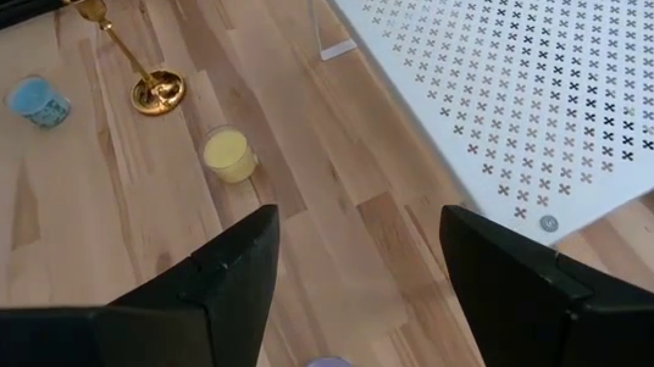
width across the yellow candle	60 millimetres.
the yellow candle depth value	398 millimetres.
